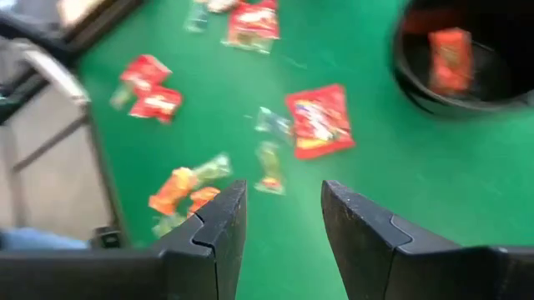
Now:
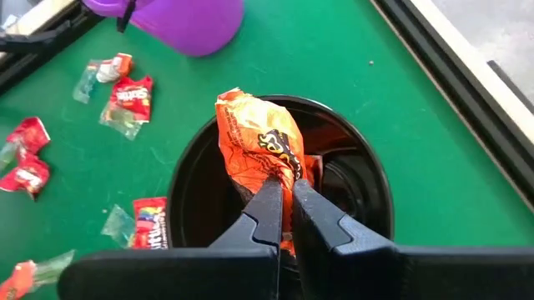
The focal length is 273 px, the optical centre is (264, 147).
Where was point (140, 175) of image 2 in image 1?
[281, 82]
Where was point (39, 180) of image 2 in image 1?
[172, 104]
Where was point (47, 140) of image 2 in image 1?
[168, 71]
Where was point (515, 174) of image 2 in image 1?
out of view
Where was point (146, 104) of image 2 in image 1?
[274, 23]
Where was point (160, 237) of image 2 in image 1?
[323, 121]
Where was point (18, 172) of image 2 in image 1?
[147, 101]
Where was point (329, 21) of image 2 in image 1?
out of view
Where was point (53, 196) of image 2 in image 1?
[189, 115]
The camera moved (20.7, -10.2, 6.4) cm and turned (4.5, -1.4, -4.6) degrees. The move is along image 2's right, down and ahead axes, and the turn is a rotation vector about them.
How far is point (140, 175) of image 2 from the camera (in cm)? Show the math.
In image 1: (281, 82)
Lens distortion: small
With the camera's turn undone = (281, 82) rotated by (-4.5, 1.4, 4.6) degrees = (292, 106)
Disparity in x = 292 - 140 = 152 px
Pixels from centre = 292 - 264 = 28 px
Depth = (focal length × move right - pixels from centre × move ahead) / disparity = (273 × 20.7 - 28 × 6.4) / 152 = (5651.1 - 179.2) / 152 = 5471.9 / 152 = 36.0 cm
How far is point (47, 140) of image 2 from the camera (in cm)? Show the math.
In image 1: (168, 71)
Lens distortion: small
With the camera's turn undone = (168, 71) rotated by (-4.5, 1.4, 4.6) degrees = (183, 87)
Disparity in x = 183 - 47 = 136 px
Pixels from centre = 183 - 264 = -81 px
Depth = (focal length × move right - pixels from centre × move ahead) / disparity = (273 × 20.7 - (-81) × 6.4) / 136 = (5651.1 - (-518.4)) / 136 = 6169.5 / 136 = 45.4 cm
